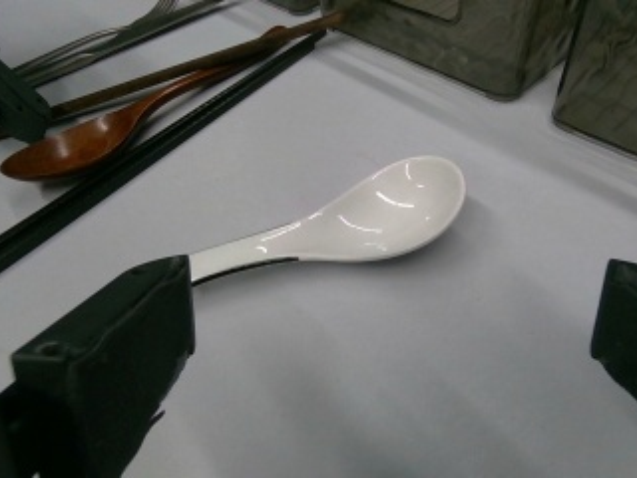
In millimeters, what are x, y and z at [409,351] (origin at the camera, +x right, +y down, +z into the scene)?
(30, 37, 142)

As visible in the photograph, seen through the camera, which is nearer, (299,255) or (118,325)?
(118,325)

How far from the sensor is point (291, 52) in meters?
0.27

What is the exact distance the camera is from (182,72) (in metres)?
0.27

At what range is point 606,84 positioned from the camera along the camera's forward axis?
6.68 inches

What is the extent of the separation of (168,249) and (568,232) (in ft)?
0.53

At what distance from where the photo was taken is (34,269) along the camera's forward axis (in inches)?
7.68

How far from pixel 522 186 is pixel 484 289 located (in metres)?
0.06

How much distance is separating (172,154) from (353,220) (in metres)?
0.12

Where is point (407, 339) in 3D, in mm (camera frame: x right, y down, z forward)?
(30, 34, 144)

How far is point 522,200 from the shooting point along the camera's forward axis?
0.17 m

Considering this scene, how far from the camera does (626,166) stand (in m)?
0.17

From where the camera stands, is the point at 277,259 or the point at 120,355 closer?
the point at 120,355

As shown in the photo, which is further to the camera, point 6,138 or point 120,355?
point 6,138

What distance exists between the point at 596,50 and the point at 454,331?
12.8cm

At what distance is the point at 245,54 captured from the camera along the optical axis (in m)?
0.27

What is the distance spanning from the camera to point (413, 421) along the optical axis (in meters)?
0.13

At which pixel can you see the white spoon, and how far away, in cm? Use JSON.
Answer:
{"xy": [375, 212], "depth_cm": 16.6}
